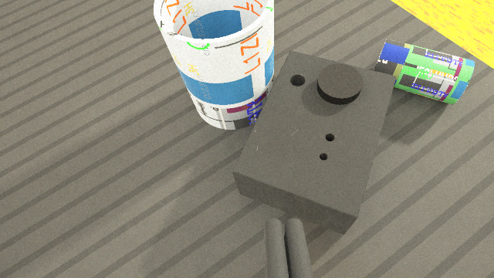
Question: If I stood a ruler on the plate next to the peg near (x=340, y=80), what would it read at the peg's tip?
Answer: 0.7 cm

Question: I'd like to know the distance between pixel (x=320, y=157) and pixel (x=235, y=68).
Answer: 7.4 cm

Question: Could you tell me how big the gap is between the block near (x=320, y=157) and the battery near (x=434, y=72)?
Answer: 1.7 cm

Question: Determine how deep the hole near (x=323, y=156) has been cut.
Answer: 0.8 cm

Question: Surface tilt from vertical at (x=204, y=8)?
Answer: 1°

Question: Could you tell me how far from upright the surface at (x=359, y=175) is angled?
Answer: 90°

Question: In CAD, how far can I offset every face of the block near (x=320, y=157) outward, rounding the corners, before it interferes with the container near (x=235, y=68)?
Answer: 0.5 cm

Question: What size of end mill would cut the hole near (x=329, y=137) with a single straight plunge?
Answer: 0.5 cm

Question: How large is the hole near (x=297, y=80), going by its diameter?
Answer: 1.0 cm

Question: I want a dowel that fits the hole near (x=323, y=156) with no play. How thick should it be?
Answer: 0.5 cm

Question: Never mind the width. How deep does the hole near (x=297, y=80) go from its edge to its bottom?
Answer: 1.2 cm

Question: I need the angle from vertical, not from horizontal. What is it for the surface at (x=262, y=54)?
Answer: 1°

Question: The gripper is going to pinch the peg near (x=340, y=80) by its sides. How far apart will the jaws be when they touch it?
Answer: 2.8 cm

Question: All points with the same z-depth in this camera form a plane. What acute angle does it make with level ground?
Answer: 29°

